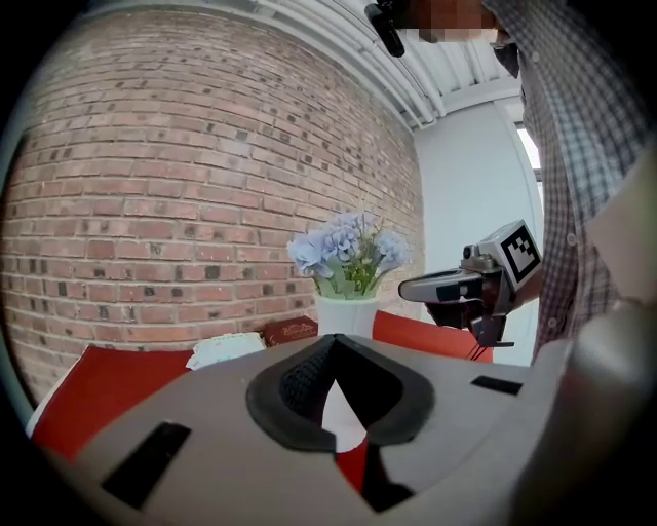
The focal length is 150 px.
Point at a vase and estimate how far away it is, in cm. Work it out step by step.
Pixel: (345, 314)
Edge pixels: (318, 315), (374, 317)
Size in the image = √((374 − 318)² + (317 − 315)²) = 56 px
Real size ≈ 6.0 cm
Depth = focal length × real size / size in the image = 150 × 6.0 / 56 = 16.1 cm
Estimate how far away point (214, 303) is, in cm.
39.2
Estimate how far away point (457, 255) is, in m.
1.220
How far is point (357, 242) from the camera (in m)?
0.133
